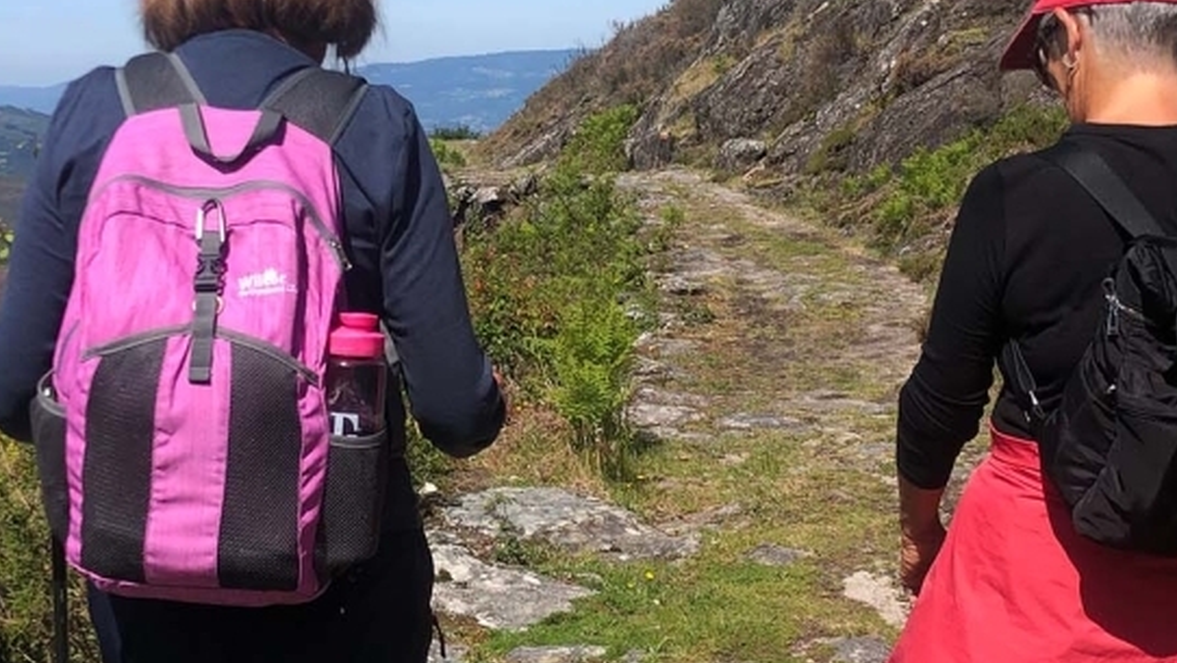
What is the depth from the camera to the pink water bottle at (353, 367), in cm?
167.1
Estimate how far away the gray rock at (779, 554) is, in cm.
525.0
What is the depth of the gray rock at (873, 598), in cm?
482.4
